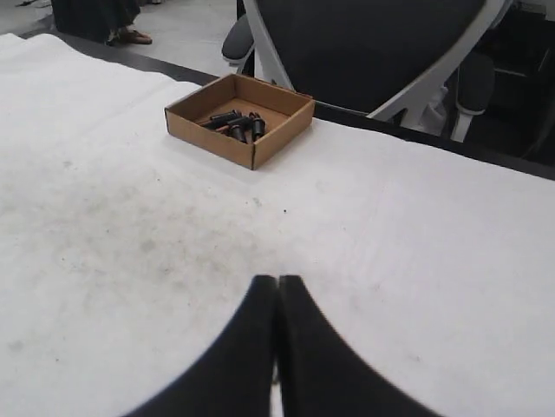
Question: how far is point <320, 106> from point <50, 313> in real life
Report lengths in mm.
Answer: 483 mm or so.

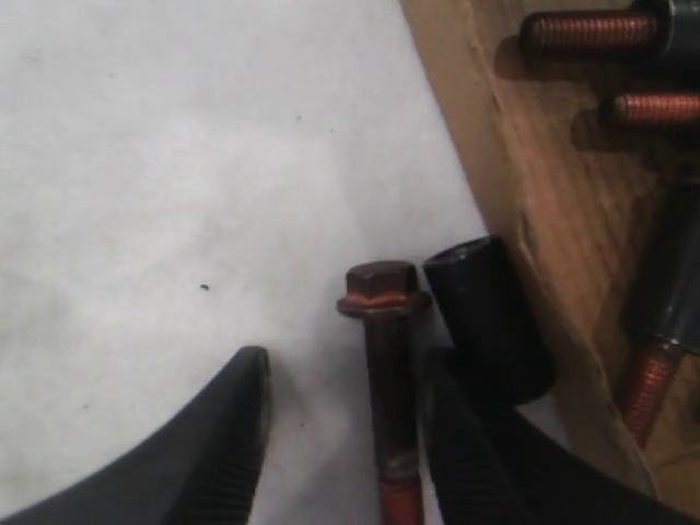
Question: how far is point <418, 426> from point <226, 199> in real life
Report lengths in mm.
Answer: 67 mm or so.

